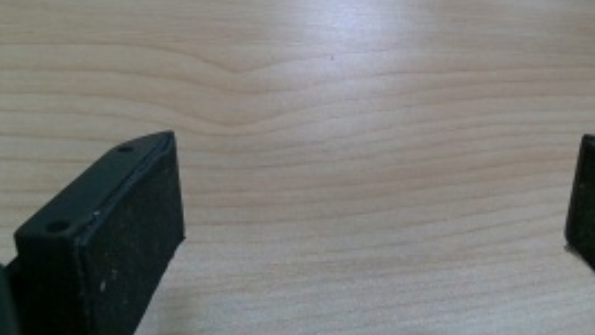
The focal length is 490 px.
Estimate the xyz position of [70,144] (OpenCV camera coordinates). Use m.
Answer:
(-0.064, -0.007, 0.141)

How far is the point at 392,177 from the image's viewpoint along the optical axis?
5.79 inches

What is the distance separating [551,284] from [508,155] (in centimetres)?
4.6

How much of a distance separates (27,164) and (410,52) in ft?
0.44

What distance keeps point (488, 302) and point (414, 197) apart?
35mm

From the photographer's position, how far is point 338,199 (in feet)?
0.46

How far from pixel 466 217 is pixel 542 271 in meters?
0.03

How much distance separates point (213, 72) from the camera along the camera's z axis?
0.543ft

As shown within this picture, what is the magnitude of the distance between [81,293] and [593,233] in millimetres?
89

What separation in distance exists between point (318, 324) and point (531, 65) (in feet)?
0.46

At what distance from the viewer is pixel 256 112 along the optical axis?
15.7 cm

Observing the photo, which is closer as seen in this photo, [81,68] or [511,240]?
[511,240]

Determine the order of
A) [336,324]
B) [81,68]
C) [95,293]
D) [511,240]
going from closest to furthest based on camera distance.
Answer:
[95,293], [336,324], [511,240], [81,68]

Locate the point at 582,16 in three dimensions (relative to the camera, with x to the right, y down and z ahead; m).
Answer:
(0.135, -0.071, 0.219)

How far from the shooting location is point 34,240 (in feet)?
0.21

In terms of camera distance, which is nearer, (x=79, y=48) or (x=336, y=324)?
(x=336, y=324)

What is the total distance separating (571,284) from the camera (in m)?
0.13

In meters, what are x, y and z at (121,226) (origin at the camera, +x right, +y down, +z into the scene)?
(-0.026, 0.009, 0.074)

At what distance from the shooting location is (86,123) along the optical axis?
146 millimetres

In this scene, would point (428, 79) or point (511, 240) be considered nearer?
point (511, 240)

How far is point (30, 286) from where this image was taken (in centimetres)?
6.7

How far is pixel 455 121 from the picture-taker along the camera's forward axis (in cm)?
16.5

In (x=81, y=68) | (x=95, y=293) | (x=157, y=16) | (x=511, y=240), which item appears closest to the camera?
(x=95, y=293)
